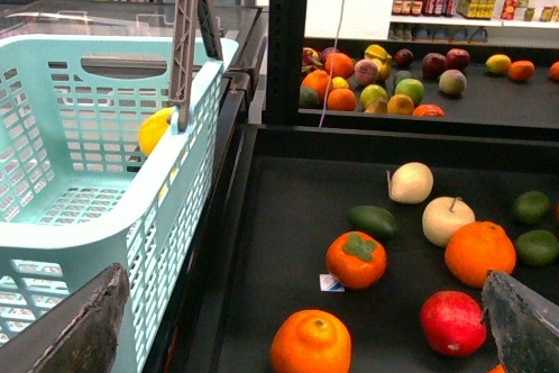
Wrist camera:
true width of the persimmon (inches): 3
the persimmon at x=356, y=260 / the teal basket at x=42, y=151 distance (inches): 17
